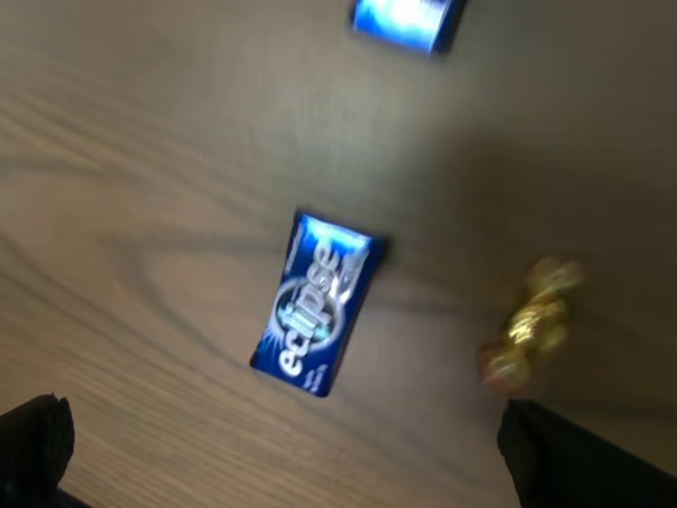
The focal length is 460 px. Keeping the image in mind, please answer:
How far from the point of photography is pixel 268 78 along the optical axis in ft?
0.654

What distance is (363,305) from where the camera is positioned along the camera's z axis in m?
0.209

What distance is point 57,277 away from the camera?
23.7cm

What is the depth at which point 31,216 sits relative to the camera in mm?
234

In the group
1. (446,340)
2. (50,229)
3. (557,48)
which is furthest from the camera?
(50,229)

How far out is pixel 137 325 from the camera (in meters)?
0.233

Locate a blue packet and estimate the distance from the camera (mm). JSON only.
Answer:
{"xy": [318, 305], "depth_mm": 189}

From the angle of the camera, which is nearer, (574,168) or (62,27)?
(574,168)

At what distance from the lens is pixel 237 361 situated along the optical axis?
0.743ft

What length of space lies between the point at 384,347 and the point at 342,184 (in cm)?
7.6

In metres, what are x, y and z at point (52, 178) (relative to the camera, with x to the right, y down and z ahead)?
(-0.149, -0.040, 0.227)

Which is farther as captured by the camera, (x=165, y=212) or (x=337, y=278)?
(x=165, y=212)

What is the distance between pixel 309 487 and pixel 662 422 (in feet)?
0.512

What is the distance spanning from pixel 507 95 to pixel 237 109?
0.111m

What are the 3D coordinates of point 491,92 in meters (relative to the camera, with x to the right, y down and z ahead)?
(0.059, -0.062, 0.186)

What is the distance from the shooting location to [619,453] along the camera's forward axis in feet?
0.248

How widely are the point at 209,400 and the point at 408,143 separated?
6.27 inches

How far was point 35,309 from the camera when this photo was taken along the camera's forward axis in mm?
244
